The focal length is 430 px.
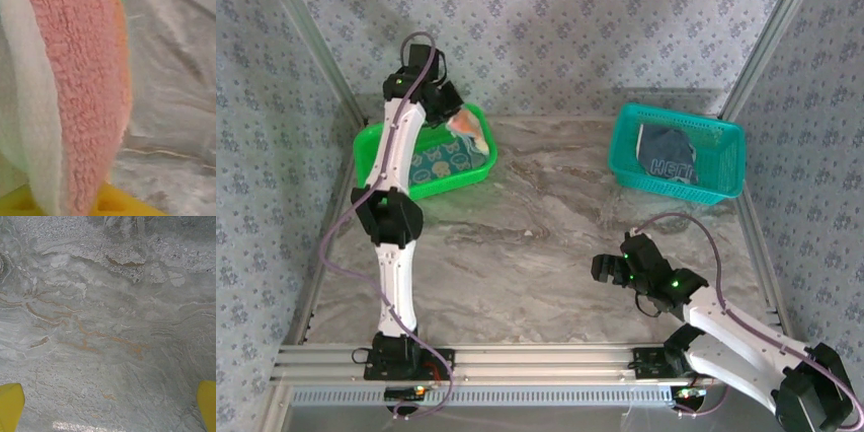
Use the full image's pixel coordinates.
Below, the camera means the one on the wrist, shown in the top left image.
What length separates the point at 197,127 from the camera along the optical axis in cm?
39.9

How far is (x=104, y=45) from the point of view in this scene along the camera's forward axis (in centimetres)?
8.0

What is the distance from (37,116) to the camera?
69mm

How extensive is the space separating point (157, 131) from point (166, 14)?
0.101 metres

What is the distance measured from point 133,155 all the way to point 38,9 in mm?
303

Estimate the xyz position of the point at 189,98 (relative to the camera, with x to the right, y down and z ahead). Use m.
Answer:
(0.071, -0.009, 0.392)

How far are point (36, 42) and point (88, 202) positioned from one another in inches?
1.12

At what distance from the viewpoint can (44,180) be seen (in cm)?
7.1

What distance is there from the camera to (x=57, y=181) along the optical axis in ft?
0.233

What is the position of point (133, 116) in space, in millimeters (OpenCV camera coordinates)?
(20, 6, 364)

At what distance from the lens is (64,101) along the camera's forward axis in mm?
71

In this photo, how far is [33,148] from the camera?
0.233 feet

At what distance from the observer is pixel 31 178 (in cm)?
7.3

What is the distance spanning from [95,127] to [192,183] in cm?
33.7

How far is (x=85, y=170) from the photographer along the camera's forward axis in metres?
0.074

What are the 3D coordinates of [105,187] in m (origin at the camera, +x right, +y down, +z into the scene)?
(-0.001, 0.015, 0.088)
